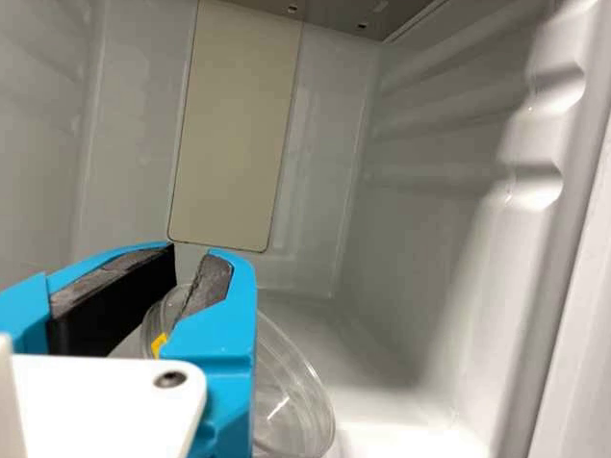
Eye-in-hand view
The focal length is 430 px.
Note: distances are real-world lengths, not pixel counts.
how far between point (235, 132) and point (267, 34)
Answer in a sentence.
Point (235, 132) and point (267, 34) are 8.4cm apart.
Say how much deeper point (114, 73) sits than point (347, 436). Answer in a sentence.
The camera's distance to point (114, 73) is greater than its distance to point (347, 436) by 15.7cm.
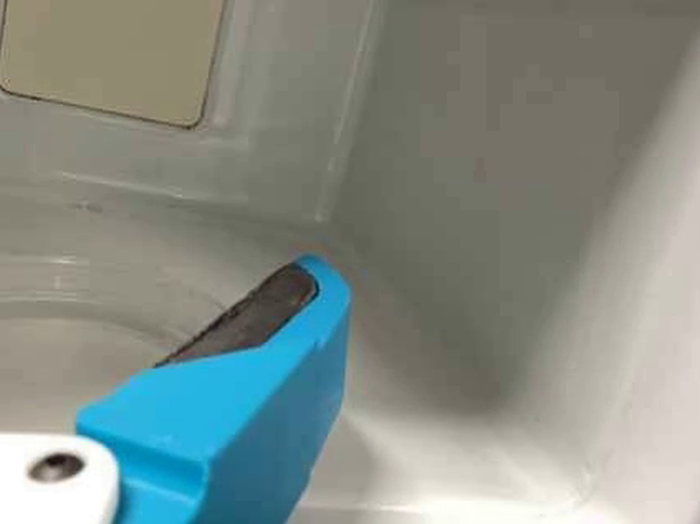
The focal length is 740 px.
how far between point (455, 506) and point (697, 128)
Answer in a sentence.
Point (455, 506) and point (697, 128) are 9.9cm apart.
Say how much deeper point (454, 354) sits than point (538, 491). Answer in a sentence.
The camera's distance to point (454, 354) is greater than its distance to point (538, 491) by 5.4cm.
